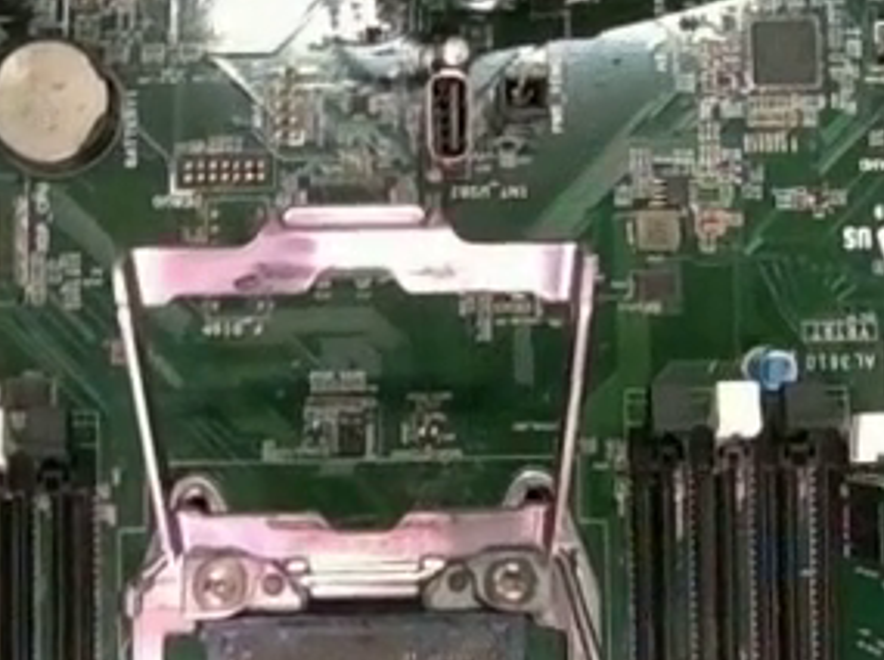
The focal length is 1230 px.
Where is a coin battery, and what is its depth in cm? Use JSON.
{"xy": [57, 106], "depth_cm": 20.0}
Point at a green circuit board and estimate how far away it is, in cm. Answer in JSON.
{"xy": [811, 206], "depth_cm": 20.7}
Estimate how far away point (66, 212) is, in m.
0.205
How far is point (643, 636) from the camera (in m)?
0.200
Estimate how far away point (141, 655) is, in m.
0.200
